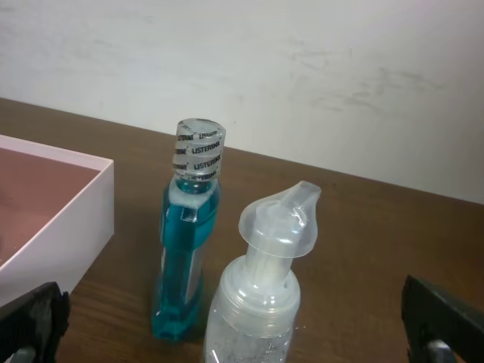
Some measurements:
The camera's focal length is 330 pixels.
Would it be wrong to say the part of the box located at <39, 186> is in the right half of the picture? Yes.
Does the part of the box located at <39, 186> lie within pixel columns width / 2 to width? No.
